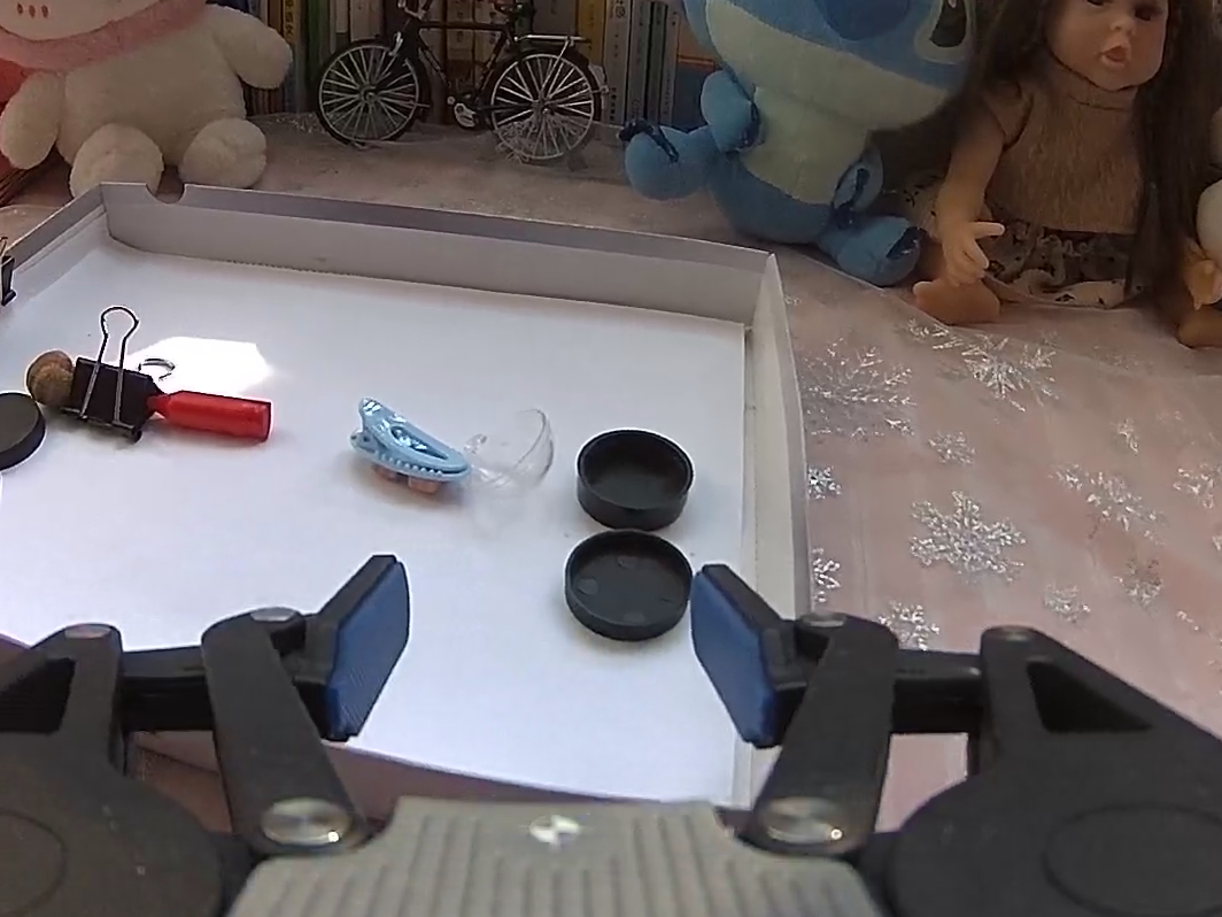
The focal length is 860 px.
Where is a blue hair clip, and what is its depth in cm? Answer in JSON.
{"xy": [399, 449], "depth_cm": 24.6}
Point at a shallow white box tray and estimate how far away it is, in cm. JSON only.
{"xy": [303, 305], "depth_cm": 32.8}
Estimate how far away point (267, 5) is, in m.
0.484
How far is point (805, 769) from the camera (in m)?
0.064
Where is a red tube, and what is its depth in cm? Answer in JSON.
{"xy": [201, 413], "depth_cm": 25.7}
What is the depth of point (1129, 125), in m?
0.351
